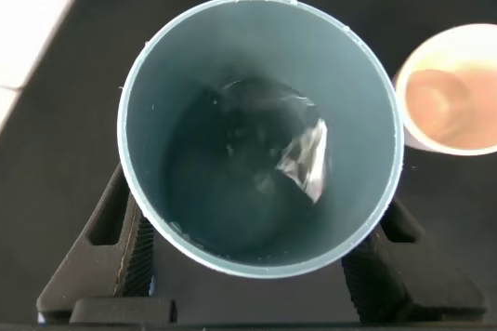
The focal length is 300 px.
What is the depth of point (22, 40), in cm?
38.3
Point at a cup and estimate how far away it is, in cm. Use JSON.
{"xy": [455, 75], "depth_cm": 22.6}
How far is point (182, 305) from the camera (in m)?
0.353
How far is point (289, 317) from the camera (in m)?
0.314
